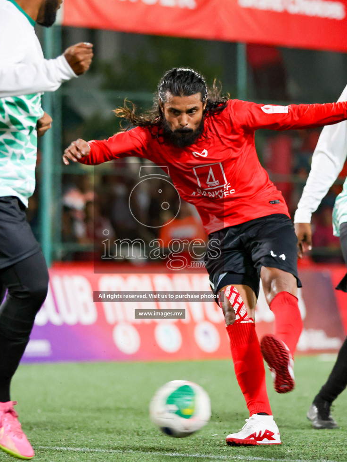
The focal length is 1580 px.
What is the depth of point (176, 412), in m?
8.039
